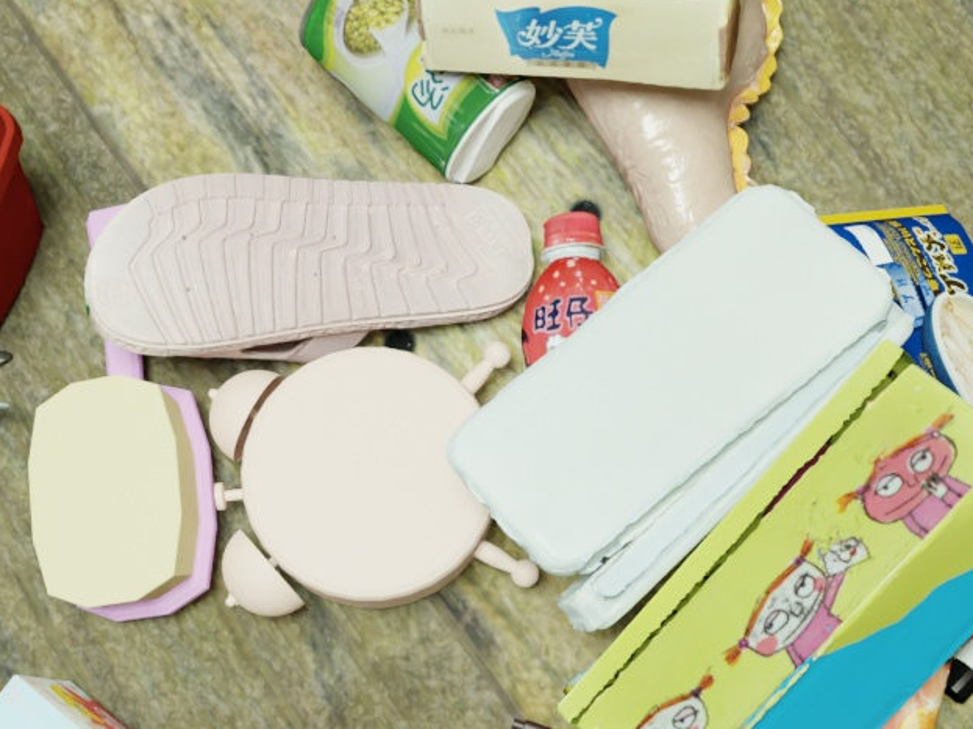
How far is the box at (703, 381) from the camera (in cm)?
68.1
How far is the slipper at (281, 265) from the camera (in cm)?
76.3
